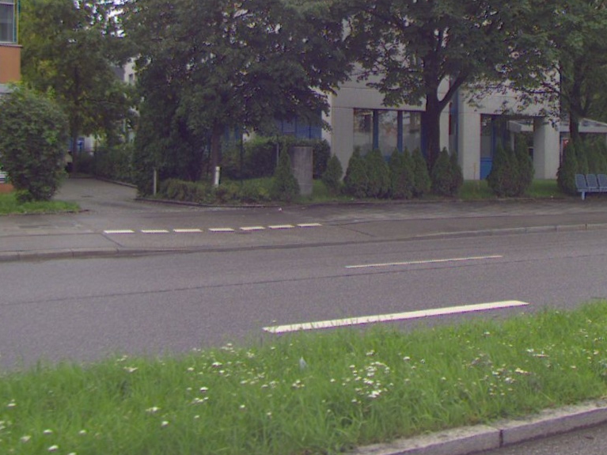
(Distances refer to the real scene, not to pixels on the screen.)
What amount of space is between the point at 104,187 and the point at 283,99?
9647mm

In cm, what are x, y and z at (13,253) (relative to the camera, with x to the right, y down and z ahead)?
(-454, 38, 1217)

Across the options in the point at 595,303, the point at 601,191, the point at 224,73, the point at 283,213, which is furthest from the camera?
the point at 601,191

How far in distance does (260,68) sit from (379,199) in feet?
15.7

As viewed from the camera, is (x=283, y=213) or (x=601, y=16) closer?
(x=283, y=213)

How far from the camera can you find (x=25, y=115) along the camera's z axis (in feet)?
57.3

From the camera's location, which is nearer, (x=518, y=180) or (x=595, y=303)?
(x=595, y=303)

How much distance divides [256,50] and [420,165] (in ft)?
18.7

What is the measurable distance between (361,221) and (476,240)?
3.32 meters

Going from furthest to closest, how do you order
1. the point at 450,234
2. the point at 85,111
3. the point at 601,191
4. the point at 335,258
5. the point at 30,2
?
the point at 85,111 > the point at 30,2 > the point at 601,191 > the point at 450,234 > the point at 335,258

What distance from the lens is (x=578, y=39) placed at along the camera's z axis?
23.0 meters

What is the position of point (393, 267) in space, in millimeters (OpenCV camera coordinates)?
(1206, 508, 10556)

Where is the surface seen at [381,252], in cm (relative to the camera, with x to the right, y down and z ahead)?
(126, 36, 1264)

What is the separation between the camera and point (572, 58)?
25925 millimetres

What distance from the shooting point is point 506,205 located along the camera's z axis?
824 inches

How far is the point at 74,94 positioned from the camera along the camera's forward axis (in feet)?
121

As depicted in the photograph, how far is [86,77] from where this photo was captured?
38057 mm

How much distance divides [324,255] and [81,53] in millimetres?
26845

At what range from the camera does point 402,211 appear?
18.5 metres

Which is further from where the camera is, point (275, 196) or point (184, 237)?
point (275, 196)

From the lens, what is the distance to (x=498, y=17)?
850 inches

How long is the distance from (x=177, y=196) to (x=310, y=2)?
6982mm

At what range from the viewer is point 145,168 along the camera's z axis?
2537 centimetres
